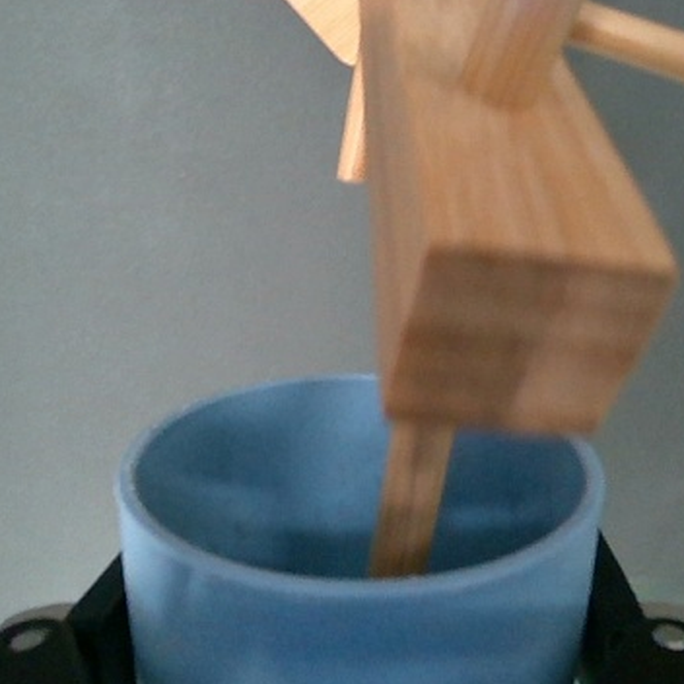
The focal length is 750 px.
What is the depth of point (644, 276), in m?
0.071
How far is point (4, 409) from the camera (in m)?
0.564
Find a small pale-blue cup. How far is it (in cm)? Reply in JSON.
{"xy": [276, 651], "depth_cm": 9.0}
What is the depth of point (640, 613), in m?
0.117
